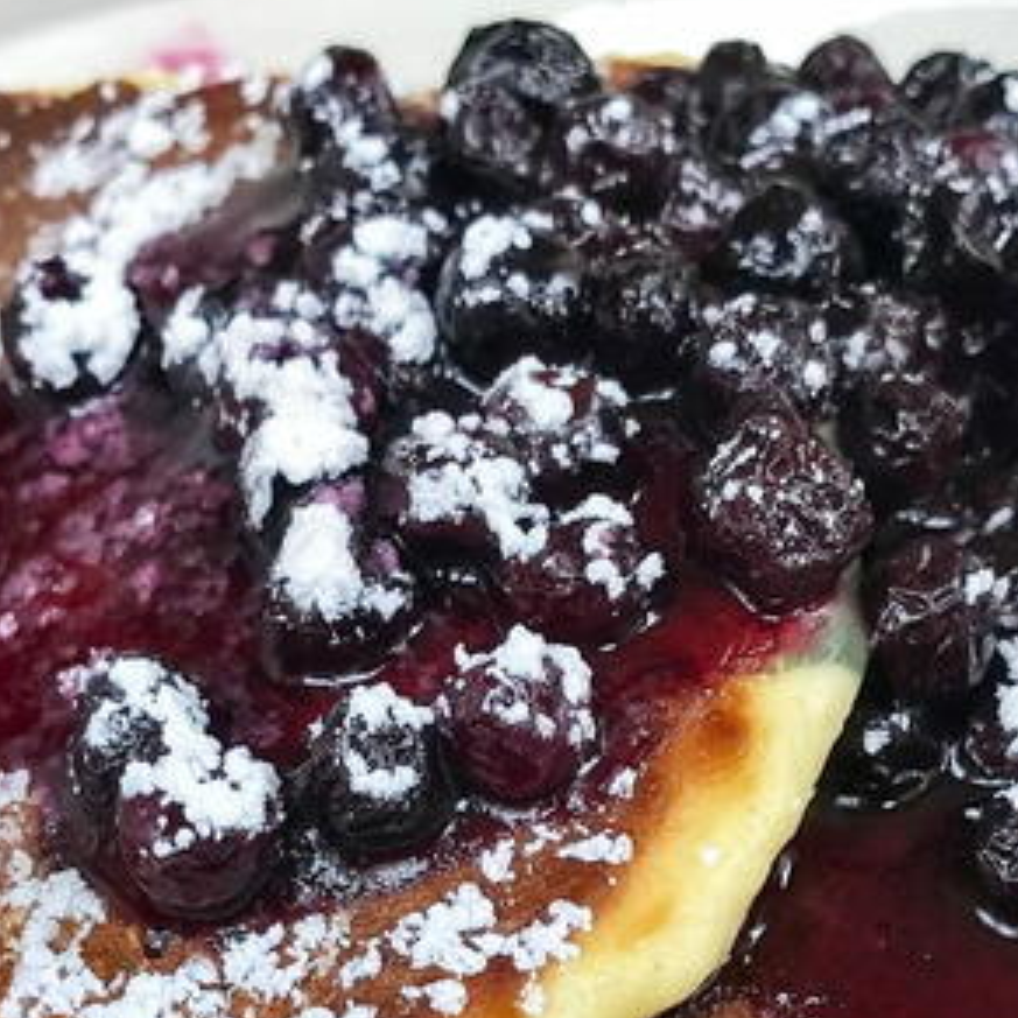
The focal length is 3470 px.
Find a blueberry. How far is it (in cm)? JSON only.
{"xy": [778, 509], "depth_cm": 24.7}
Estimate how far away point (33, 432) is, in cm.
28.1
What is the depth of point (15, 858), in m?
0.256
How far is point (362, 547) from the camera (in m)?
0.249
